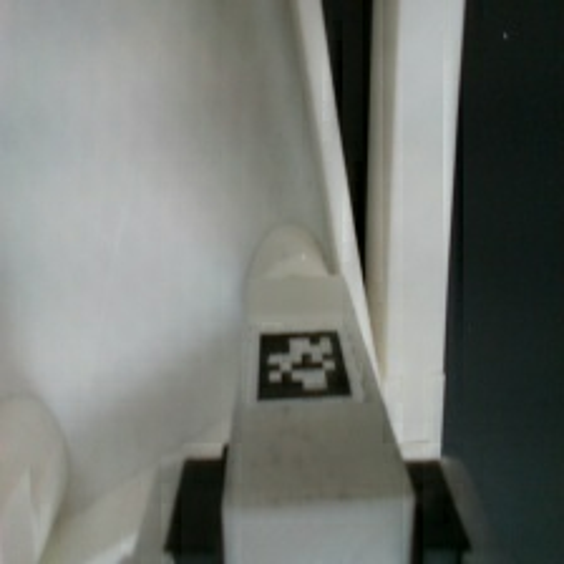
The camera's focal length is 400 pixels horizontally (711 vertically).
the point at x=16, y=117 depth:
14.2 cm
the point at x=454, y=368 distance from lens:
17.3 cm
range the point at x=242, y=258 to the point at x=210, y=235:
1.4 cm
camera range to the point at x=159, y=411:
16.5 cm
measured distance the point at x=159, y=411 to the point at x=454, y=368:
12.6 cm
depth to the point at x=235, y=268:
15.6 cm
